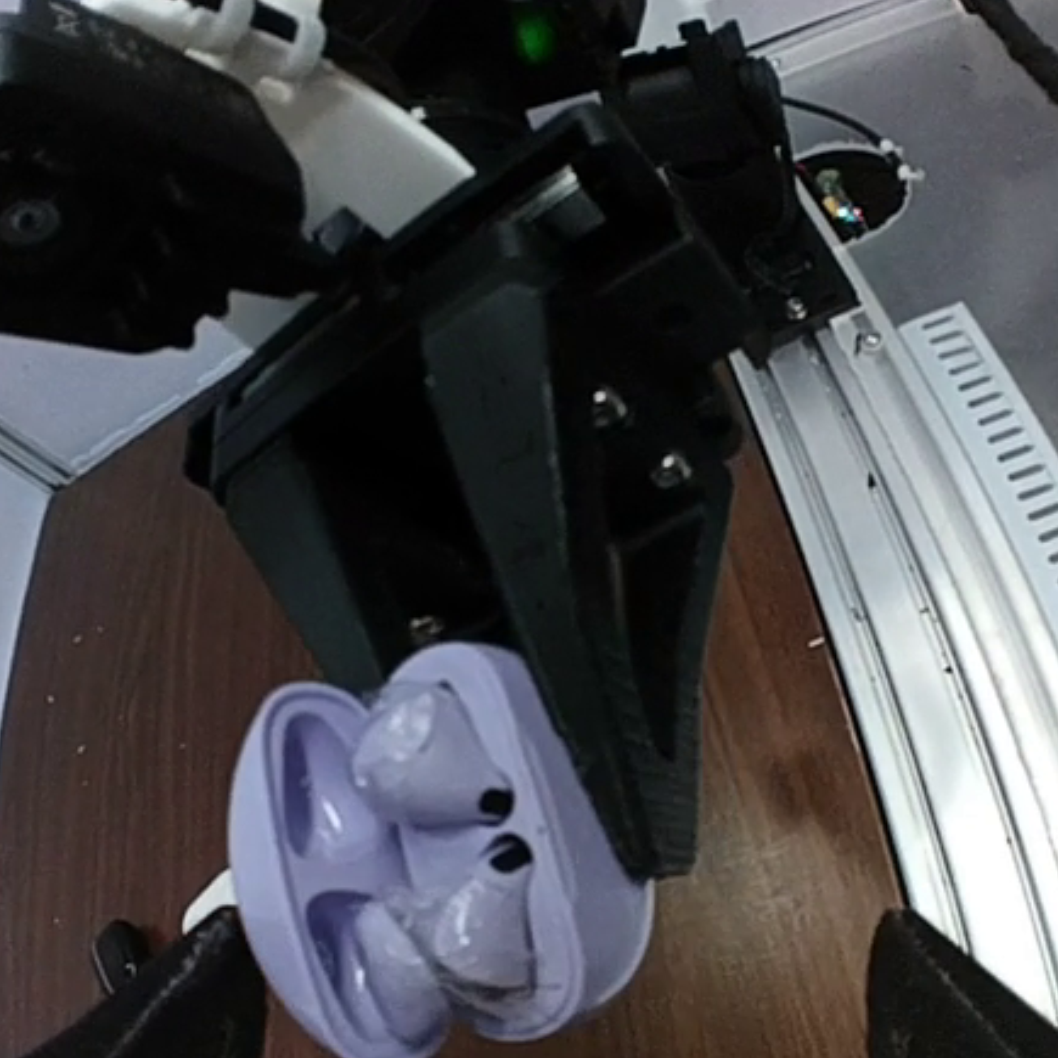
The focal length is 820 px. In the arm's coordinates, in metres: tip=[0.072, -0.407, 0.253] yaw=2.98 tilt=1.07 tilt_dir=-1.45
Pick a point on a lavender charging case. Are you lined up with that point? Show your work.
Lavender charging case: pixel (312, 852)
Going straight down, the gripper lands at: (566, 963)
Gap right in the picture ≈ -0.019 m
Gap up in the picture ≈ 0.010 m
Picture right, in the arm's axes = (cos(yaw), sin(yaw)) = (cos(2.98), sin(2.98)) = (-0.987, 0.161)
Picture up, in the arm's axes = (-sin(yaw), cos(yaw)) = (-0.161, -0.987)
Move = gap right × picture right + gap up × picture up = -0.019 × (-0.987, 0.161) + 0.010 × (-0.161, -0.987) = (0.017, -0.013) m
New position = tip + move = (0.072, -0.407) + (0.017, -0.013) = (0.089, -0.420) m
Length of the move = √(0.017² + (-0.013)²) = 0.021 m
Lined up (within 0.02 m)? 0.021 ≥ 0.02, so no
